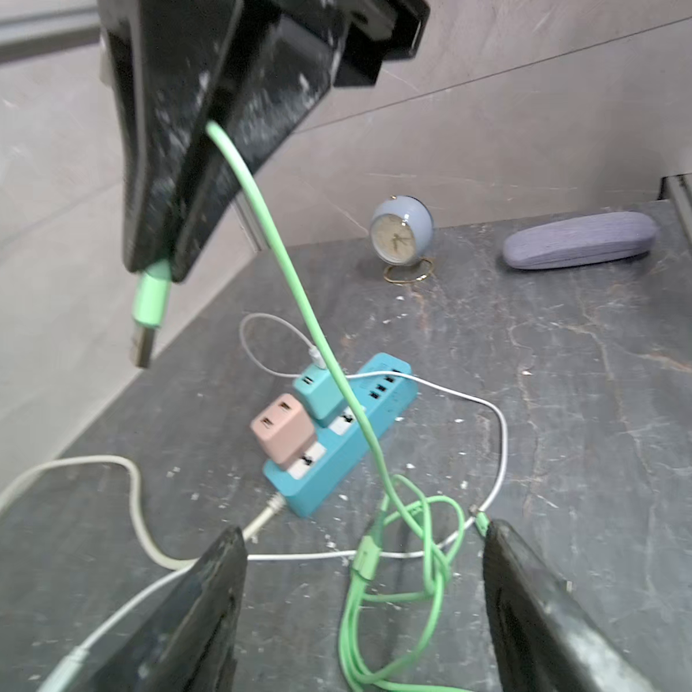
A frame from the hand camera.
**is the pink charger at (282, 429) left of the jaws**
Yep

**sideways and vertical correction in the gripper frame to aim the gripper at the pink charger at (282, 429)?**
Go 6.5cm left and 11.8cm down.

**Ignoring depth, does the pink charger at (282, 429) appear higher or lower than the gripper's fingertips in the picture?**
In the picture, the pink charger at (282, 429) appears higher than the gripper's fingertips.

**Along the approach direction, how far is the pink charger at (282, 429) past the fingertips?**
That'd be 18.0cm.

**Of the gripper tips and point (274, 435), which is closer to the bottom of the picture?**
The gripper tips are closer to the bottom edge than point (274, 435).

